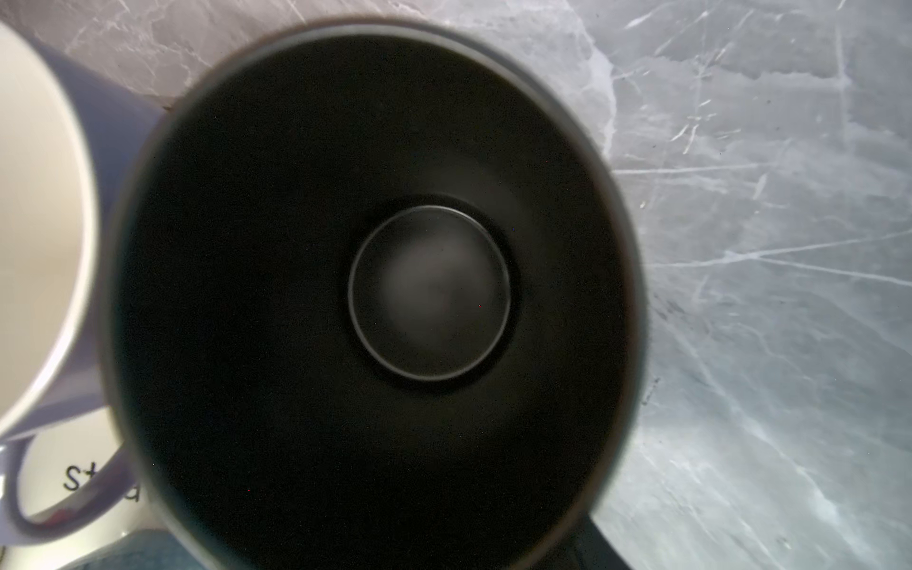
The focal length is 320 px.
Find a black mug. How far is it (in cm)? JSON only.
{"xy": [375, 335], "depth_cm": 13.6}
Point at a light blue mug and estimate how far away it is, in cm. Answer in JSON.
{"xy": [77, 125], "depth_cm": 5.9}
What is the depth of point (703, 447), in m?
0.137
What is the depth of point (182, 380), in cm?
5.6
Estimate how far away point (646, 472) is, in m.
0.139
